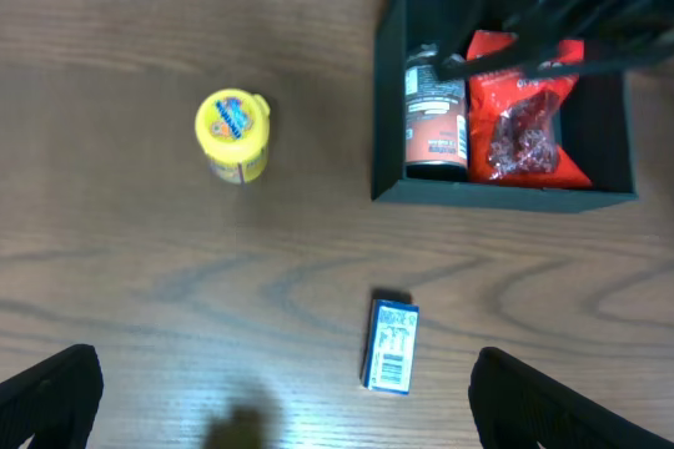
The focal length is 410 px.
Sliding the camera sideways to centre the yellow round-lidded tub @ (234, 111), which way should it move, right or left?
A: right
B: left
-> B
Which direction of camera yaw, left or right, would take the red foil snack bag @ (519, 160) farther from the middle of the image?
A: right
B: left
-> B
